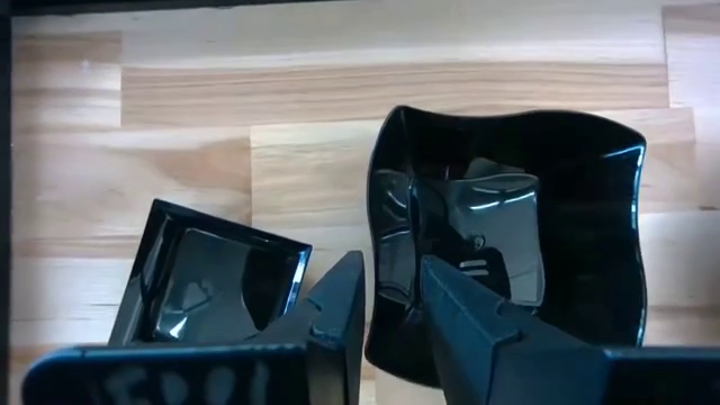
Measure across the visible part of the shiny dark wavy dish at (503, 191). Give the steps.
Physical span: about 9.6 cm
Opposite edges: (373, 246), (639, 248)
Apparent span = sqrt((639 - 373)^2 + (248 - 246)^2) = 266 px
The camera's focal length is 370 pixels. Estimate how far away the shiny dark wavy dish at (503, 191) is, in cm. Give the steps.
Depth = focal length * physical span / apparent span = 370 * 9.6 / 266 = 13.4 cm
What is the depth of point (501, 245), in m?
0.14
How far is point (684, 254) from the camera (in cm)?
14.8
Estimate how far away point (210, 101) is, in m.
0.15
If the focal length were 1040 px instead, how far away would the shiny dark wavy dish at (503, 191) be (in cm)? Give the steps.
Depth = focal length * physical span / apparent span = 1040 * 9.6 / 266 = 37.5 cm
